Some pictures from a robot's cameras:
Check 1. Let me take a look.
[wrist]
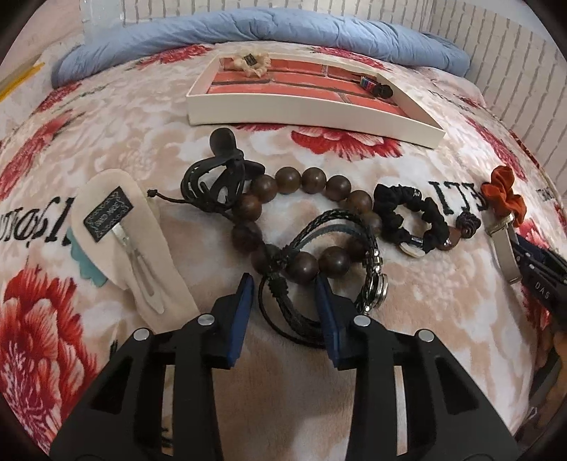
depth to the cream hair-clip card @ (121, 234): 3.9 in
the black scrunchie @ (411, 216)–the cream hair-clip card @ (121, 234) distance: 8.2 in
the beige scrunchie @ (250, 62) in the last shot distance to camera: 11.7 in
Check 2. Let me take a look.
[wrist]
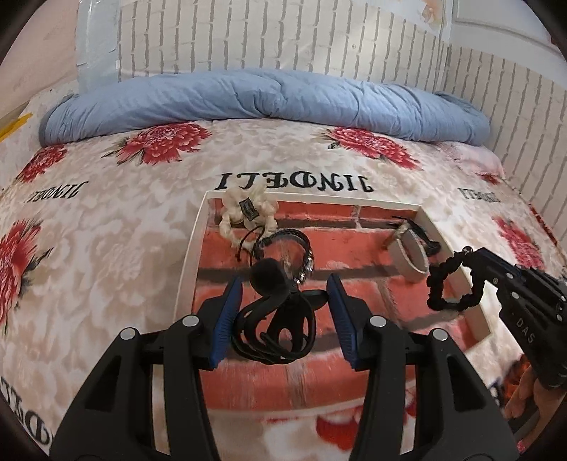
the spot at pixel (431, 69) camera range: 32.6 in
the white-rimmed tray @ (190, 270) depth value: 7.5 in
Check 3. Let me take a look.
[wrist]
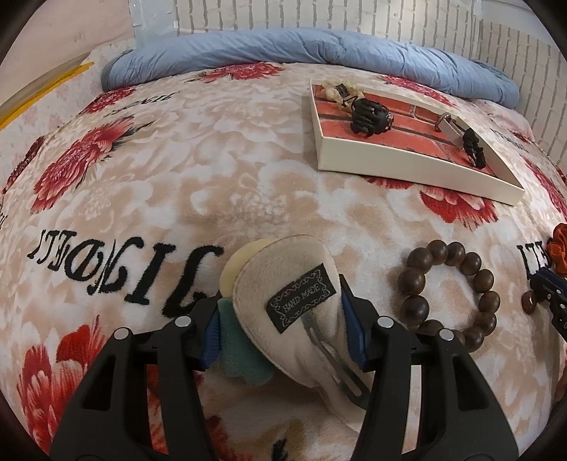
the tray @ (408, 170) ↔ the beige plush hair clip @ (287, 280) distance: 6.7 in
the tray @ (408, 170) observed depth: 7.2 in
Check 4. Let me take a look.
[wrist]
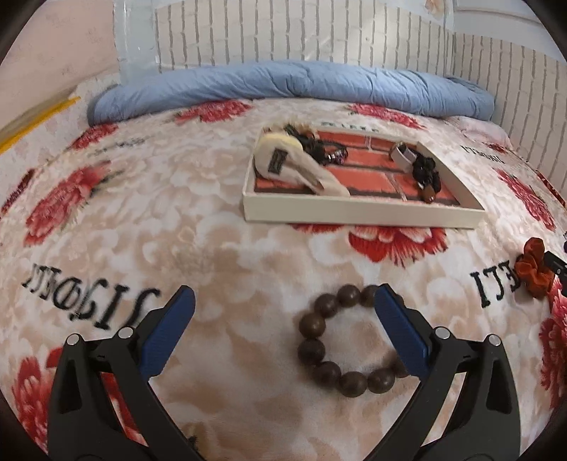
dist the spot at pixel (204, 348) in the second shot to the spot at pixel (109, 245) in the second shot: 9.9 in
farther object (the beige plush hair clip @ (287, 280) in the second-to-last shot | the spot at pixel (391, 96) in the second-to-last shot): the spot at pixel (391, 96) in the second-to-last shot
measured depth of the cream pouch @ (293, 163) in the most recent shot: 10.1 in
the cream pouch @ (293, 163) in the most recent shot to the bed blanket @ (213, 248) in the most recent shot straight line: 5.4 in
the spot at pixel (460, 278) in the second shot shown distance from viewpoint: 8.5 in
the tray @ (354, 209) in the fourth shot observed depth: 8.3 in
